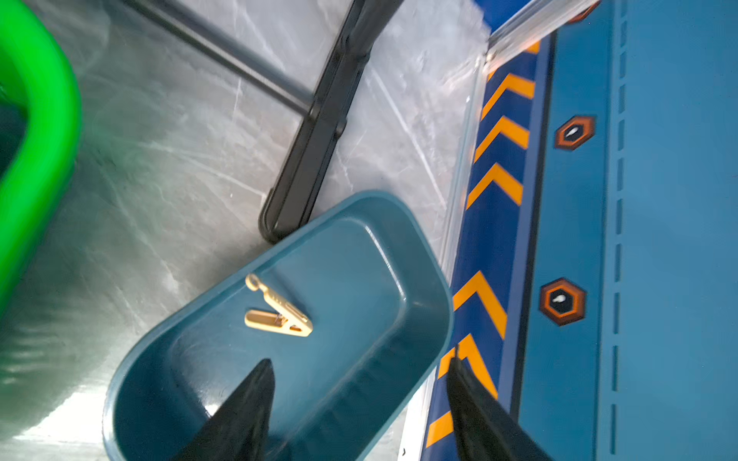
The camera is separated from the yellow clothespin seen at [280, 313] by 23.6 centimetres.
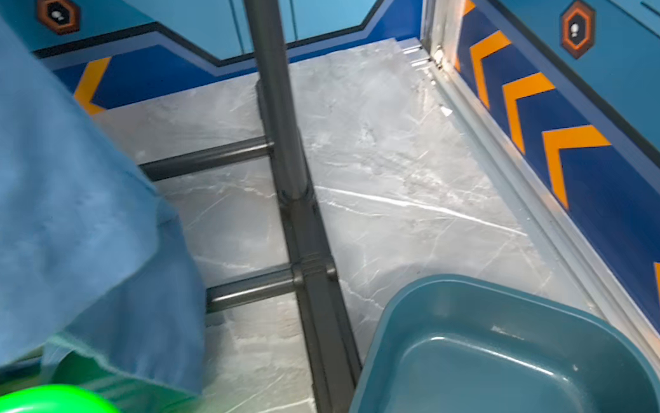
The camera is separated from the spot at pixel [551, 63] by 43.9 centimetres.
